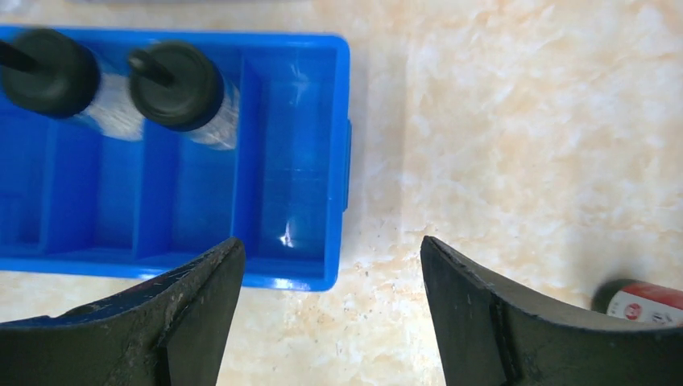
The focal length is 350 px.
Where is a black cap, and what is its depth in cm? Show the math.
Location: (51, 71)
Opposite edges: (49, 29), (49, 116)
Apparent span = 116 − 29 = 87 px
Actual span ≈ 6.1 cm
Distance = focal length × actual span ÷ apparent span = 350 × 6.1 ÷ 87 = 24.5 cm
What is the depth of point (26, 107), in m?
0.25
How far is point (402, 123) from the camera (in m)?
0.35
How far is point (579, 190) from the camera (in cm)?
34.1
